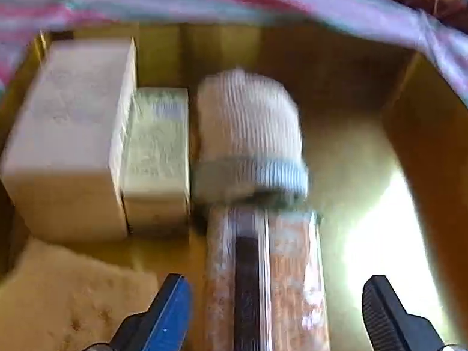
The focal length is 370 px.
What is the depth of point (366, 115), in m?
0.266
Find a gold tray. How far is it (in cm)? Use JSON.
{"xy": [459, 184], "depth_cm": 22.9}
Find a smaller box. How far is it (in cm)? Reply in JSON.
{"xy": [155, 160], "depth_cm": 16.2}
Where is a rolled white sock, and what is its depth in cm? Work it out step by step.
Pixel: (249, 142)
Edges: (199, 138), (302, 139)
Size in pixels = √((302 − 199)² + (139 − 138)²) = 103 px
Real size ≈ 5.2 cm
Distance = focal length × real size / size in pixels = 370 × 5.2 / 103 = 18.7 cm
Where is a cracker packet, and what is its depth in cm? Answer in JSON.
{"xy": [270, 316], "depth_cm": 13.4}
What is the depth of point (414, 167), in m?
0.244
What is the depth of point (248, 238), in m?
0.156
